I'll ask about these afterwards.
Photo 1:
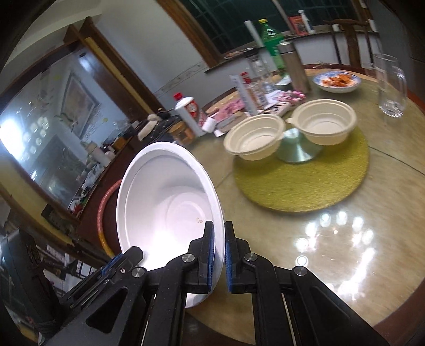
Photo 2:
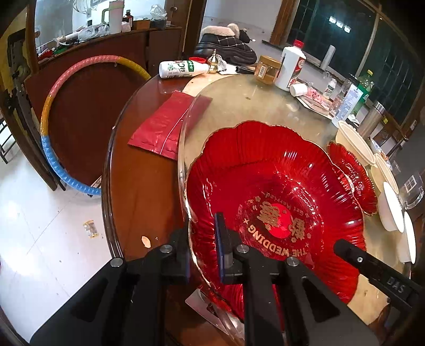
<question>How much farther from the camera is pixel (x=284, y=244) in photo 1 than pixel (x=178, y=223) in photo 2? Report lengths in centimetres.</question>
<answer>6.8</answer>
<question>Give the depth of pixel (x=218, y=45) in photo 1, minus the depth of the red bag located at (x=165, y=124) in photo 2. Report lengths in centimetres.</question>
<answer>102.8</answer>
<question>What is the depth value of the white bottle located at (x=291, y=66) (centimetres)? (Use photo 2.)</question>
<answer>36.5</answer>
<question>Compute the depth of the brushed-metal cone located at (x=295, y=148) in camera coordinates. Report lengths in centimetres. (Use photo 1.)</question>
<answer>32.1</answer>
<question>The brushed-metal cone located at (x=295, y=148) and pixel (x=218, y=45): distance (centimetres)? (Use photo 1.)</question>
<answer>167.9</answer>
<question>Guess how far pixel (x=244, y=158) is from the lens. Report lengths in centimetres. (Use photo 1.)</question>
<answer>36.1</answer>
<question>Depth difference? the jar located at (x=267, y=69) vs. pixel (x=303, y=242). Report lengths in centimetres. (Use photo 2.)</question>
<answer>24.7</answer>
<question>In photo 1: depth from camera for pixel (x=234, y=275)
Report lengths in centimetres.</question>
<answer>7.0</answer>
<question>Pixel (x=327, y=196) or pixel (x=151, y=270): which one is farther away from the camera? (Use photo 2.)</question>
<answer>pixel (x=327, y=196)</answer>
